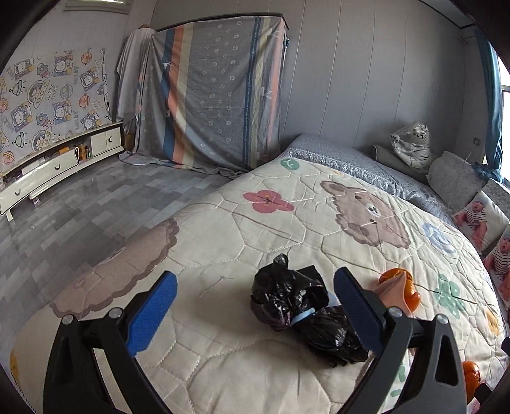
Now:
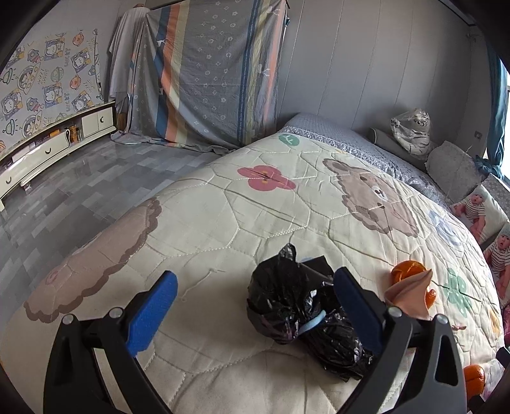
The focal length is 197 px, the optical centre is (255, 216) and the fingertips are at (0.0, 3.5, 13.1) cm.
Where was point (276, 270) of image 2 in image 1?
[272, 272]
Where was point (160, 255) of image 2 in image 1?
[180, 266]
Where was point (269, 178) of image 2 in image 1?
[270, 201]
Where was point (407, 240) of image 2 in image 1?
[397, 251]
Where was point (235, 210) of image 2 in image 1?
[241, 229]
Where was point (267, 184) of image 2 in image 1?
[269, 207]
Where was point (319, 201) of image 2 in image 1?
[314, 220]
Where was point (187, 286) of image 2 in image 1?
[202, 289]
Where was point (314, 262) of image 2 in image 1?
[305, 270]
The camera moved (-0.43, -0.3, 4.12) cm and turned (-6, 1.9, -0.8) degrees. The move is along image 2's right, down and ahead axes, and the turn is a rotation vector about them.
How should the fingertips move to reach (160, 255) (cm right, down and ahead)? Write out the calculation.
Match in image 1: (180, 266)
Lens distortion: too large to triangulate
Depth by eye ≈ 15.4 cm
Right of the camera ≈ -8.2 cm
Down from the camera ≈ 3.4 cm
From the fingertips = (right, down, depth) - fingertips = (-8.2, 3.4, 15.4) - (0.0, 3.5, 13.1) = (-8.2, -0.1, 2.3) cm
Would the fingertips close on that exact spot? no
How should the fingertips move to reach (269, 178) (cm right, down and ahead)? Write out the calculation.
Match in image 1: (270, 201)
Lens distortion: small
Without the rotation = (270, 201) rotated by (6, -1.9, 0.8) degrees = (264, 180)
Parallax in x = 264 - 269 = -5 px, too small to triangulate
Depth by eye ≈ 28.3 cm
Right of the camera = (x - centre x) · depth / focal length = (269 - 255) · 28.3 / 197 = 2.0 cm
Down from the camera = (y - centre y) · depth / focal length = (178 - 216) · 28.3 / 197 = -5.5 cm
From the fingertips = (right, down, depth) - fingertips = (2.0, -5.5, 28.3) - (0.0, 3.5, 13.1) = (2.0, -9.0, 15.2) cm
Would the fingertips close on that exact spot? no
